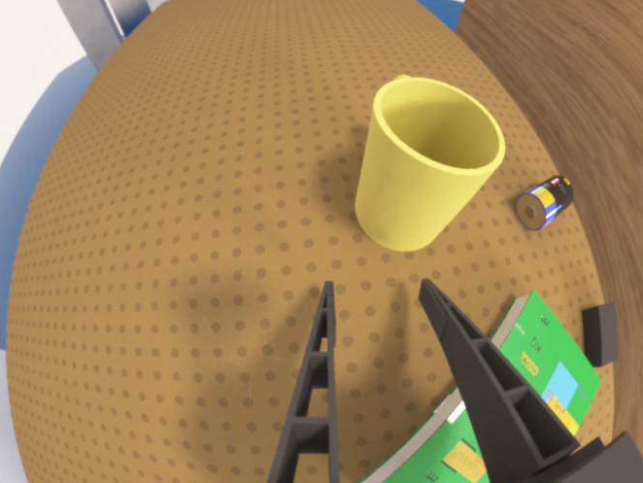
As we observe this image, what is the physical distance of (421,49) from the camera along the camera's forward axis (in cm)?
28.5

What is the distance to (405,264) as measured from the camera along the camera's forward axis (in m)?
0.172

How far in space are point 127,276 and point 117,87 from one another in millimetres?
332

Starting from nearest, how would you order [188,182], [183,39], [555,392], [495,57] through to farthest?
[555,392], [188,182], [183,39], [495,57]

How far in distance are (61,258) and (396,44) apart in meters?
0.475

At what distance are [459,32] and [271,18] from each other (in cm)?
80.9

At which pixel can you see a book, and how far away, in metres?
(447, 433), 0.112 metres

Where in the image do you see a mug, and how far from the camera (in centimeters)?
(413,182), 10.8 centimeters

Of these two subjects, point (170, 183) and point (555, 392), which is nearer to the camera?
point (555, 392)

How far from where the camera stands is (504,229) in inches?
7.14

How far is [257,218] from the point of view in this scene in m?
0.187

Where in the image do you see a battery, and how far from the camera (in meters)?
(544, 202), 0.154 meters

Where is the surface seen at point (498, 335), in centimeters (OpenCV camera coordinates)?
(12.0, 6.3, 14.5)

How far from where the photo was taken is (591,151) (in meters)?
0.346

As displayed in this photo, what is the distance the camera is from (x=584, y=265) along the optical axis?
0.167m

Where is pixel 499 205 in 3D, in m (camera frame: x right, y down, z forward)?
(0.151, -0.031, 0.190)

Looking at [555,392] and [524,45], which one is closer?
[555,392]

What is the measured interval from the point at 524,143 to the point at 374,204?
0.742 feet

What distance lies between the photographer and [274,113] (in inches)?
8.98

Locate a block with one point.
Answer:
(600, 334)

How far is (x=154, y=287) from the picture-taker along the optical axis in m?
0.168
